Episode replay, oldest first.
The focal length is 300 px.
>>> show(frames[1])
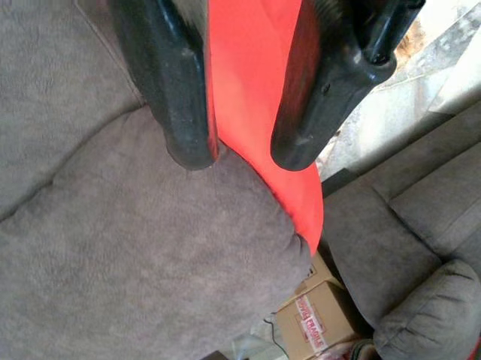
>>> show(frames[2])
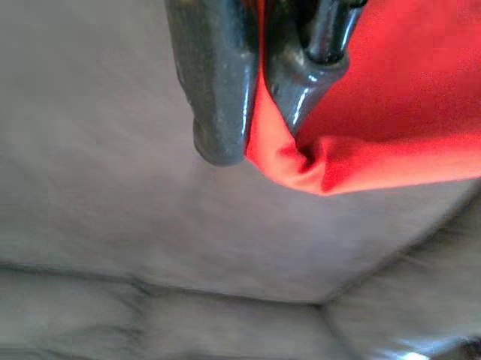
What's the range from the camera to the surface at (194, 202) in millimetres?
478 mm
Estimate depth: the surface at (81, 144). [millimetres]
392 mm
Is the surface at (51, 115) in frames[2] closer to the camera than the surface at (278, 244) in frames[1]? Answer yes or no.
no
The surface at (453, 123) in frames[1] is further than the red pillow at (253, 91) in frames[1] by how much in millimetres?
626 mm
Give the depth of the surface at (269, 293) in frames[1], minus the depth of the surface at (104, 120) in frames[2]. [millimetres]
-66 mm
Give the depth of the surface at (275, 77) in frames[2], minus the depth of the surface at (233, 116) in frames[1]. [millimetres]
-205 mm
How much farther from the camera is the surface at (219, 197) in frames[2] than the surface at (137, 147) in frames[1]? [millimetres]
217 mm
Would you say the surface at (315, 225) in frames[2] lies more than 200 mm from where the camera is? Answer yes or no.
yes
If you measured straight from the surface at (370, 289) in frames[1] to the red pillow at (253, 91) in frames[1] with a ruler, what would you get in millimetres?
685 mm
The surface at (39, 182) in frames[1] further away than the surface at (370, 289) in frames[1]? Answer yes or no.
no
